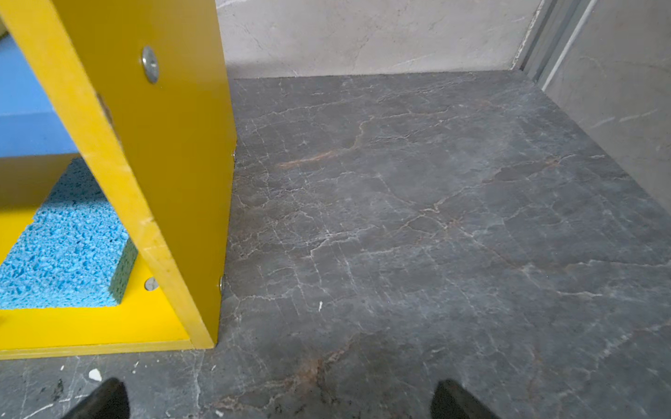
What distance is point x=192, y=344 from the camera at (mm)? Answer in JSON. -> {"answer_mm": 166}
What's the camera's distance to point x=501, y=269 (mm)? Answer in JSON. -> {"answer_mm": 232}
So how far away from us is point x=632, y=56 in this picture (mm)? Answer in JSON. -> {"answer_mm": 373}
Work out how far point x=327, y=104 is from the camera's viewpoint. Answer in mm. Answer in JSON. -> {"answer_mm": 359}
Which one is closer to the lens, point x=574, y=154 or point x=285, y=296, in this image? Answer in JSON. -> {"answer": "point x=285, y=296"}
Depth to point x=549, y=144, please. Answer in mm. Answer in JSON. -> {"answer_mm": 333}
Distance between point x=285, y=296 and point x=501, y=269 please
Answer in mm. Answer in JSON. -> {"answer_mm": 146}
